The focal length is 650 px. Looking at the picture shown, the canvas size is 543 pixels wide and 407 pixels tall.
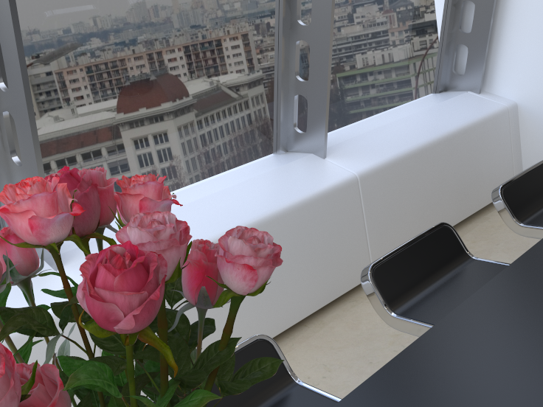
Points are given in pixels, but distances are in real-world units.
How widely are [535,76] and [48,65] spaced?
10.1ft

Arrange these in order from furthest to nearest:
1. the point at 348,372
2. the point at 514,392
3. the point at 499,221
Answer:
the point at 499,221 → the point at 348,372 → the point at 514,392

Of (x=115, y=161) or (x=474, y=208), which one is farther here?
(x=474, y=208)

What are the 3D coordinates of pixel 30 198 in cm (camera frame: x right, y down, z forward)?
(-19, 0, 52)

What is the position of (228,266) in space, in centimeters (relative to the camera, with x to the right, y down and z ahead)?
(-4, 5, 55)

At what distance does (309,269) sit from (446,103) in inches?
69.0

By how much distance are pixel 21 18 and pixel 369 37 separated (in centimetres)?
212

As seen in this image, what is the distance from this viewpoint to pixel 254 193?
3.17 meters

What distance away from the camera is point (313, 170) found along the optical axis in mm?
3399

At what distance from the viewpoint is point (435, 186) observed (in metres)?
3.84

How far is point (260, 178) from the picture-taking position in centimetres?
331

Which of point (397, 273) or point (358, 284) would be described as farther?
point (358, 284)

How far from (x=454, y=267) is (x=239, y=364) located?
0.75 meters

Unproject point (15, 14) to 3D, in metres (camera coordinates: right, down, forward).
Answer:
(-0.82, -0.61, 2.12)

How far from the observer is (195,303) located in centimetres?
62

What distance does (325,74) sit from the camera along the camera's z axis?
3299 millimetres

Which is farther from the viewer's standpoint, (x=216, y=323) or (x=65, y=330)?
(x=216, y=323)

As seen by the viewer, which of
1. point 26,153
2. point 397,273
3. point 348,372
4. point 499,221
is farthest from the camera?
point 499,221

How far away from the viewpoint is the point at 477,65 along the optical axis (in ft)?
14.4

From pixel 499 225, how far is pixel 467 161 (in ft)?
1.46

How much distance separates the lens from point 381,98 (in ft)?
13.8

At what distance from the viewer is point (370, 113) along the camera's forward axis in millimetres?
4197

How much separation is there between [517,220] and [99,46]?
1.77 meters
